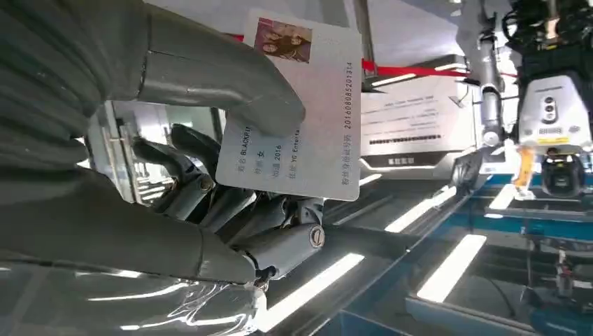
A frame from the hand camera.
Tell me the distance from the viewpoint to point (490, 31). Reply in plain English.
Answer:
By my estimate, point (490, 31) is 166 cm from the camera.
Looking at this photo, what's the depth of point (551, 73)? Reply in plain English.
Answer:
From where the picture was taken, point (551, 73) is about 145 cm away.
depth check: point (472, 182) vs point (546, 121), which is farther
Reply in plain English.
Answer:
For point (472, 182) versus point (546, 121), the deeper object is point (472, 182).
